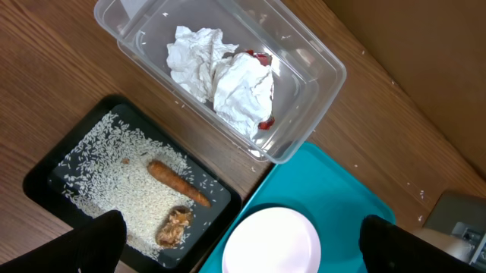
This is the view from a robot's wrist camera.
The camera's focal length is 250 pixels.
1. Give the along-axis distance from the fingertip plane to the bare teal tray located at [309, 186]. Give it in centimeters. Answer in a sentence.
The remaining forward travel before the fingers are even with the bare teal tray located at [309, 186] is 31.5 cm.
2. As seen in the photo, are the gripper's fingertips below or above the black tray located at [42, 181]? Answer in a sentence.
The gripper's fingertips appear below the black tray located at [42, 181] in the photo.
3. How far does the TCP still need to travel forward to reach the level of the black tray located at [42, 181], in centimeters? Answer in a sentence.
Looking down the gripper's axis, the fingertips are behind the black tray located at [42, 181] by 22.5 cm.
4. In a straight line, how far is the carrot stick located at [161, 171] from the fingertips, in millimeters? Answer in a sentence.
Right now, the carrot stick located at [161, 171] is 316 mm from the gripper tips.
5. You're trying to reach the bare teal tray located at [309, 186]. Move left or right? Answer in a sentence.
Measured against the claw, the bare teal tray located at [309, 186] lies right.
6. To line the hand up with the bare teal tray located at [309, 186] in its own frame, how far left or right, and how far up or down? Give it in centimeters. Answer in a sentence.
To center the bare teal tray located at [309, 186] on the tool axis, the gripper moves 12.5 cm right and 22.1 cm down.
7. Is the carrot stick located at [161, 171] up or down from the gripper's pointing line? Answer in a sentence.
For pointing at the carrot stick located at [161, 171], the required vertical shift in the tool frame is down.
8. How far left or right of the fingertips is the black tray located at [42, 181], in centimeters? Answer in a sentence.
Lining my fingers up with the black tray located at [42, 181] takes a sideways move of 29.9 cm left.
